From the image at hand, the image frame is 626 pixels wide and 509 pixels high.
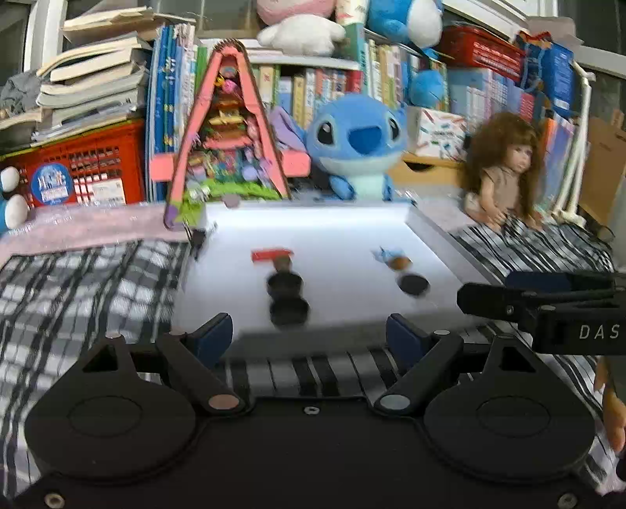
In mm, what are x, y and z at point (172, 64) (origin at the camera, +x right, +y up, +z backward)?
(-204, 268, -334)

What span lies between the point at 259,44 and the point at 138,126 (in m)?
0.283

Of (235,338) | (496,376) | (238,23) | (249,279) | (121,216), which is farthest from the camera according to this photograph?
(238,23)

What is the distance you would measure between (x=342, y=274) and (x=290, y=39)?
0.408 m

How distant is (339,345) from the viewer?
20.3 centimetres

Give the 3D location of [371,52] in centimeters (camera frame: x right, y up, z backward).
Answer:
(11.4, 36.3, -45.1)

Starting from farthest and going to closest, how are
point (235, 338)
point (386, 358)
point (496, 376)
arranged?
point (386, 358), point (235, 338), point (496, 376)

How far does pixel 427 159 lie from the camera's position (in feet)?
1.687

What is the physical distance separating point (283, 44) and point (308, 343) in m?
0.473

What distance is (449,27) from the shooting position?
18.84 inches

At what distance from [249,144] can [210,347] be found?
29.8 centimetres

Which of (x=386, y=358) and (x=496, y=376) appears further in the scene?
(x=386, y=358)

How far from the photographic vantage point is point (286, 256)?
0.996 feet

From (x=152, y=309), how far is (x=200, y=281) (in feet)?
0.179

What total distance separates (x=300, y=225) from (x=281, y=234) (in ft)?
0.110

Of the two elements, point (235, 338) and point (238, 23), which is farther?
point (238, 23)

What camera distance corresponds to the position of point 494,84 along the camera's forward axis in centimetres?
48.3

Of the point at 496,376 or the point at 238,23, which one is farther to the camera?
the point at 238,23

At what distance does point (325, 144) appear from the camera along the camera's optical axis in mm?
375

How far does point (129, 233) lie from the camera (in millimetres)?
326

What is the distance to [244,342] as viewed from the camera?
18.3 centimetres

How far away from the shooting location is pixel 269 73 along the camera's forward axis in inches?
16.18

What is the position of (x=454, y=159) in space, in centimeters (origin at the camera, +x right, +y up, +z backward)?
(29.4, 17.9, -53.2)
